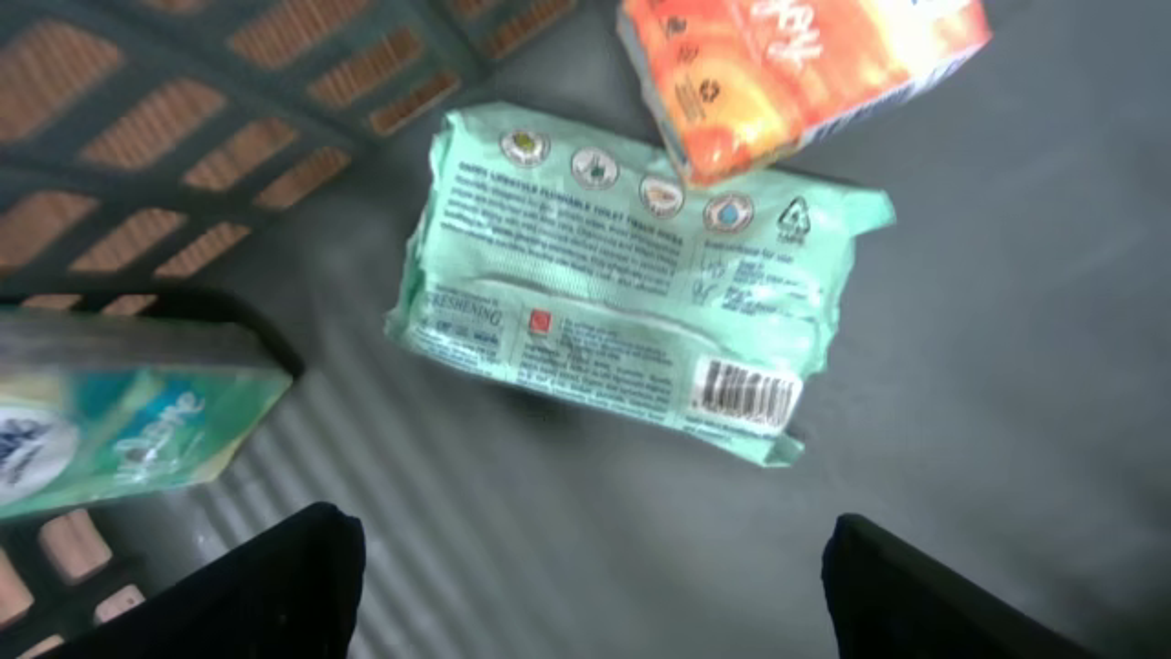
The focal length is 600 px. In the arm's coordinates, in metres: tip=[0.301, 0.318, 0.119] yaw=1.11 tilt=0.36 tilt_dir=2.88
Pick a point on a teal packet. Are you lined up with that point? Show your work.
Teal packet: pixel (632, 293)
Spot straight below the gripper: (605, 410)
Offset right in the picture ≈ 0.007 m
Offset up in the picture ≈ 0.037 m
Picture right, in the arm's axes = (cos(yaw), sin(yaw)) = (cos(1.11), sin(1.11)) = (0.445, 0.896)
Picture up, in the arm's axes = (-sin(yaw), cos(yaw)) = (-0.896, 0.445)
Move = offset right * picture right + offset up * picture up = 0.007 * (0.445, 0.896) + 0.037 * (-0.896, 0.445) = (-0.030, 0.023) m
Goal = tip + move = (0.301, 0.318) + (-0.030, 0.023) = (0.271, 0.341) m
Length of the move = sqrt((-0.030)^2 + 0.023^2) = 0.038 m
Lined up (within 0.02 m)? 0.038 >= 0.02, so no
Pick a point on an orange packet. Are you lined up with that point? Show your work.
Orange packet: pixel (765, 72)
Spot straight below the gripper: (605, 410)
Offset right in the picture ≈ 0.037 m
Offset up in the picture ≈ 0.090 m
Picture right, in the arm's axes = (cos(yaw), sin(yaw)) = (cos(1.11), sin(1.11)) = (0.445, 0.896)
Picture up, in the arm's axes = (-sin(yaw), cos(yaw)) = (-0.896, 0.445)
Move = offset right * picture right + offset up * picture up = 0.037 * (0.445, 0.896) + 0.090 * (-0.896, 0.445) = (-0.064, 0.073) m
Goal = tip + move = (0.301, 0.318) + (-0.064, 0.073) = (0.237, 0.391) m
Length of the move = sqrt((-0.064)^2 + 0.073^2) = 0.097 m
Lined up (within 0.02 m)? 0.097 >= 0.02, so no
